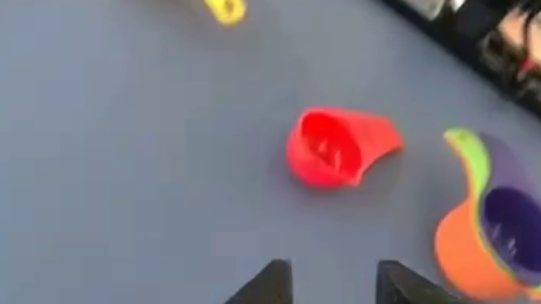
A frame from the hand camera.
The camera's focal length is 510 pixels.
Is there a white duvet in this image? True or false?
False
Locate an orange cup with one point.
(468, 254)
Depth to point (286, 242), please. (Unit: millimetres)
354mm
